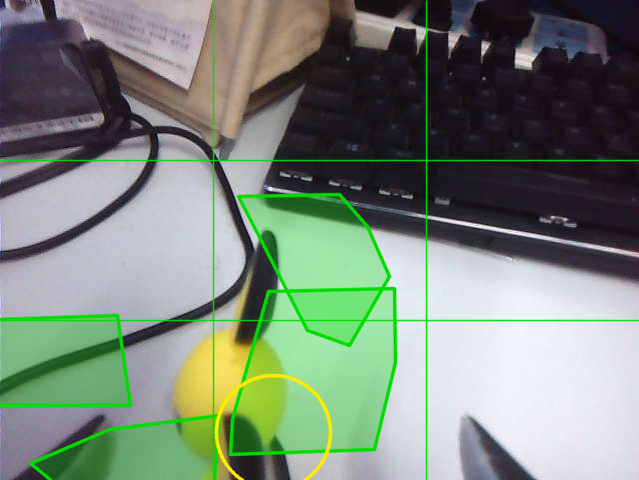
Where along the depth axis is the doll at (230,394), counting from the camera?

Roughly 0.108 meters.

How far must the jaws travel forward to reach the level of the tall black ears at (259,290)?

Roughly 0.026 meters.

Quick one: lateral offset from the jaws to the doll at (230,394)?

Left by 0.014 meters.

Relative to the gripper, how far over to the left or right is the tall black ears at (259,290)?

Left by 0.008 meters.

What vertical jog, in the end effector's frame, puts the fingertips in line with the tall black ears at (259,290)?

Up by 0.015 meters.

